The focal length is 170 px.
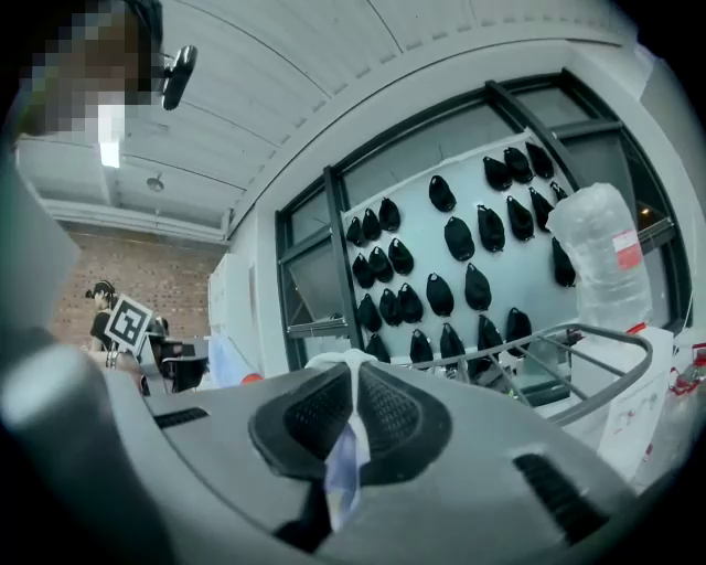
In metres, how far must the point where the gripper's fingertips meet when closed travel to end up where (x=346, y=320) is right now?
1.12

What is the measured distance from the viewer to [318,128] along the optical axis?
3.837ft

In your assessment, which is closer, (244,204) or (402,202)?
(402,202)

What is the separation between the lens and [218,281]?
154.2 cm

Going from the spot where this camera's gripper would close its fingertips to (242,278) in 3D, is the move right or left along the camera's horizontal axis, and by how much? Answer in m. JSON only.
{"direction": "left", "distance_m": 1.094}

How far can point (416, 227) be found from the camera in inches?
41.92

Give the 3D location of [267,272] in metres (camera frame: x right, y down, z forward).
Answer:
(-0.941, -0.060, 1.709)

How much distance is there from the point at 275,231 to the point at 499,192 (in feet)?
7.21

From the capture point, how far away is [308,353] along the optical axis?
5.863 ft

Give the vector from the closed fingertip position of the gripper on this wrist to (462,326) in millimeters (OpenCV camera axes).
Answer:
(651, 234, 748)

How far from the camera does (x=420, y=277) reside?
3.382 ft

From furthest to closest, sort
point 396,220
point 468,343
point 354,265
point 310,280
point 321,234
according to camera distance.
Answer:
point 310,280
point 321,234
point 354,265
point 396,220
point 468,343

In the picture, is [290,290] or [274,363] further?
[290,290]

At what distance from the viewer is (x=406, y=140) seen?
3.922ft

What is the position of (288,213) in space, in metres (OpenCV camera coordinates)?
(-0.857, -0.848, 2.043)

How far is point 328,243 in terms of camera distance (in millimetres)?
1528

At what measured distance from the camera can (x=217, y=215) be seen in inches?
81.99

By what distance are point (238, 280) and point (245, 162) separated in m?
1.31

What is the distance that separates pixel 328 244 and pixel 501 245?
134.3 cm

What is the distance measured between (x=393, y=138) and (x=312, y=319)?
2053mm

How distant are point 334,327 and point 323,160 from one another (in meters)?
1.55

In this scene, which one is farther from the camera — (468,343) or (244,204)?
(244,204)

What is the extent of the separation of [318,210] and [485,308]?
176.7 cm

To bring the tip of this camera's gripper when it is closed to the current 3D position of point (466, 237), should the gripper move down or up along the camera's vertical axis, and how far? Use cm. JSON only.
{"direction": "up", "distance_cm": 27.2}

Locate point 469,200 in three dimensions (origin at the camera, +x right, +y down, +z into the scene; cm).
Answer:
(72.7, -48.3, 86.2)

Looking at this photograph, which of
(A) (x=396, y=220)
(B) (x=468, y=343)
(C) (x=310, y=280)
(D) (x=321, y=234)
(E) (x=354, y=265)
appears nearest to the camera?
(B) (x=468, y=343)

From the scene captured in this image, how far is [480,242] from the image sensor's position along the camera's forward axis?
0.83m
